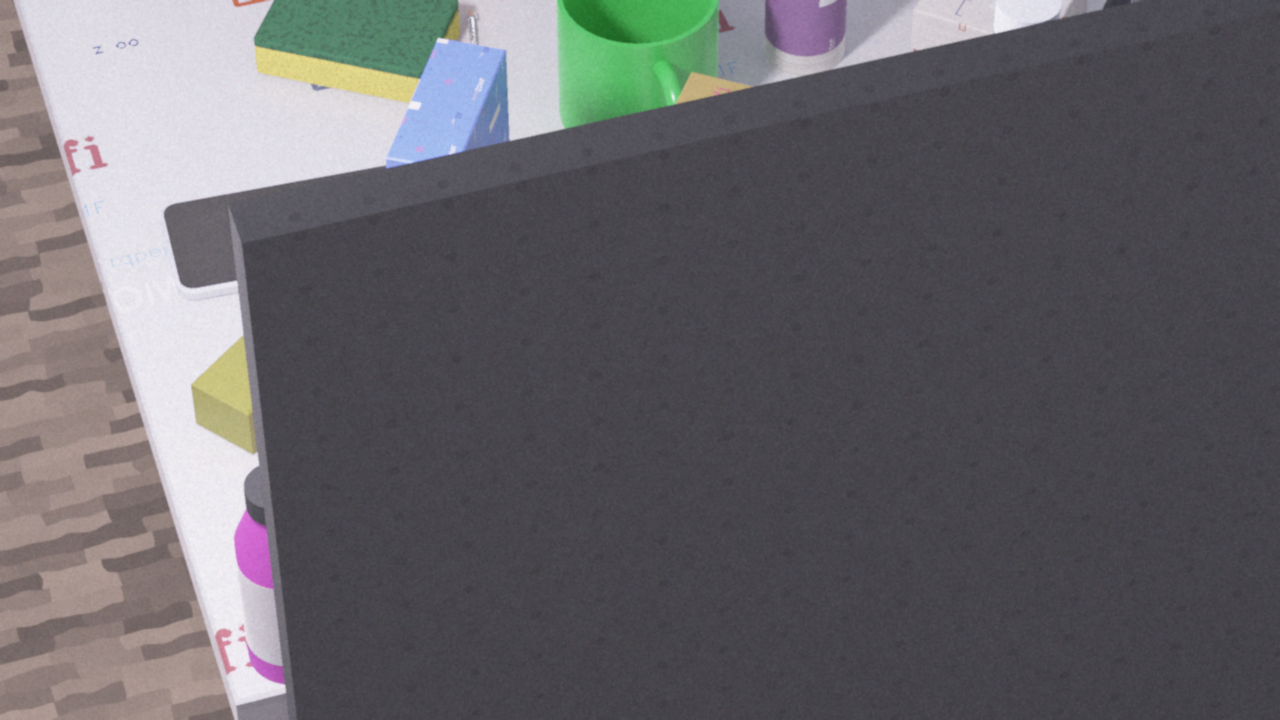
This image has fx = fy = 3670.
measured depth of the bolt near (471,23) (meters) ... 2.13
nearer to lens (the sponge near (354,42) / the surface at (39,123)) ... sponge near (354,42)
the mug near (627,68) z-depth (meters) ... 2.00
